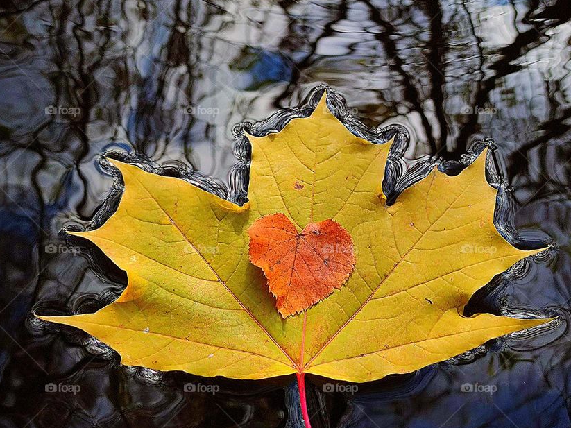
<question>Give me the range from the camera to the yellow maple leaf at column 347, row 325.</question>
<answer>I'd estimate 21.4 centimetres.</answer>
